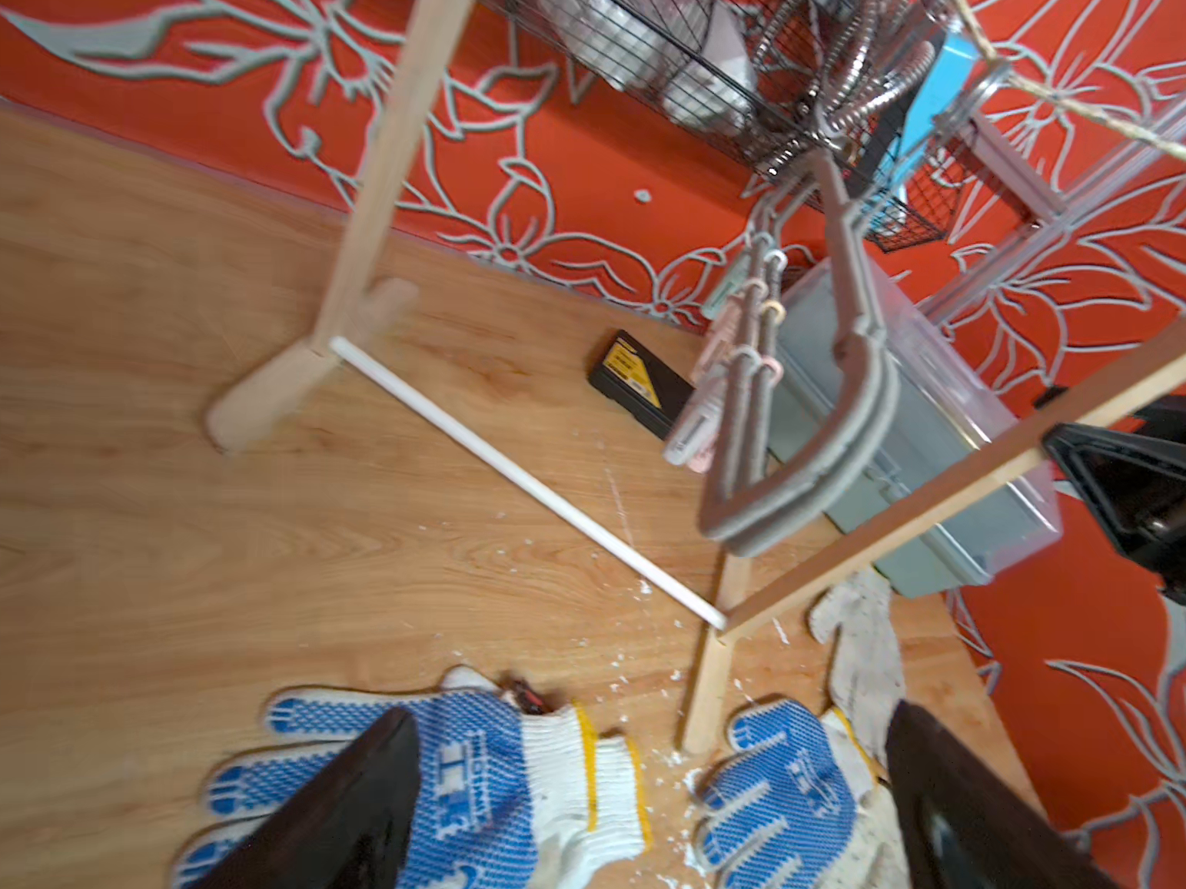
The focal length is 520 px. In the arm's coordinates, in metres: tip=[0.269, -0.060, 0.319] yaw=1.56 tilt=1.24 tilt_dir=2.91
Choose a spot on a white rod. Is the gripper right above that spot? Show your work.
White rod: pixel (366, 364)
Spot straight below the gripper: (362, 851)
Error right in the image ≈ -0.100 m
Error up in the image ≈ 0.297 m
Image right, in the arm's axes = (cos(yaw), sin(yaw)) = (cos(1.56), sin(1.56)) = (0.011, 1.000)
Image up, in the arm's axes = (-sin(yaw), cos(yaw)) = (-1.000, 0.011)
Move = error right × image right + error up × image up = -0.100 × (0.011, 1.000) + 0.297 × (-1.000, 0.011) = (-0.298, -0.097) m
Target = tip + move = (0.269, -0.060) + (-0.298, -0.097) = (-0.029, -0.157) m
Length of the move = √((-0.298)² + (-0.097)²) = 0.313 m
Lined up (within 0.02 m)? 0.313 ≥ 0.02, so no
